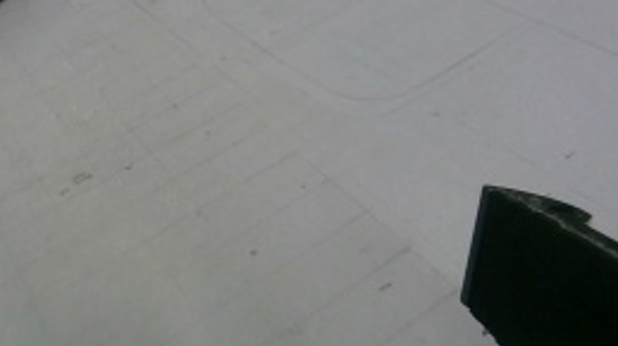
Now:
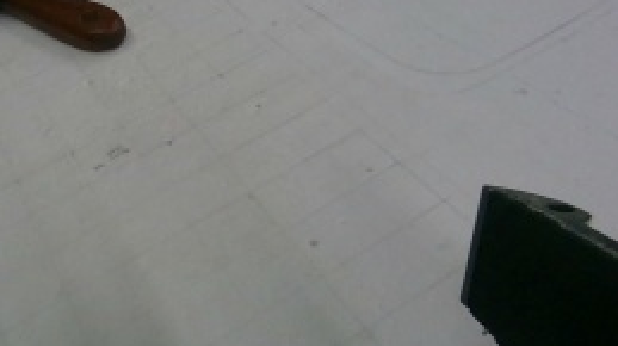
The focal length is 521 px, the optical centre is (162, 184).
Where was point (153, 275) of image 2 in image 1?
[112, 286]
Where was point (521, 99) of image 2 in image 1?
[434, 120]
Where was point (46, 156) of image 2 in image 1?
[17, 183]
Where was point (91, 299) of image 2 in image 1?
[56, 310]
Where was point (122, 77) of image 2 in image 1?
[87, 110]
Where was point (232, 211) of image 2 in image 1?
[183, 227]
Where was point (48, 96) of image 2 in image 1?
[19, 129]
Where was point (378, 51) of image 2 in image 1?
[313, 81]
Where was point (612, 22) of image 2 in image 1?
[511, 52]
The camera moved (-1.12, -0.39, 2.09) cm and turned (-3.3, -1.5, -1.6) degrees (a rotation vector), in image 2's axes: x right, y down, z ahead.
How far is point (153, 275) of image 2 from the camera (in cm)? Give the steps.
Same point in image 1: (112, 286)
Lens distortion: small
With the camera's turn undone = (112, 286) rotated by (3.3, 1.5, 1.6) degrees = (124, 254)
Parallax in x = 124 - 153 = -29 px
Pixels from centre = 124 - 162 = -38 px
Depth = (focal length * move right - pixels from centre * move ahead) / parallax = (521 * (-1.12) - (-38) * 2.09) / (-29) = (-583.52 - (-79.42)) / (-29) = -504.1 / (-29) = 17.4 cm
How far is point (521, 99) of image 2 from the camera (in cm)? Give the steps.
Same point in image 1: (434, 120)
Lens distortion: small
With the camera's turn undone = (434, 120) rotated by (3.3, 1.5, 1.6) degrees = (456, 96)
Parallax in x = 456 - 521 = -65 px
Pixels from centre = 456 - 162 = 294 px
Depth = (focal length * move right - pixels from centre * move ahead) / parallax = (521 * (-1.12) - 294 * 2.09) / (-65) = (-583.52 - 614.46) / (-65) = -1197.98 / (-65) = 18.4 cm
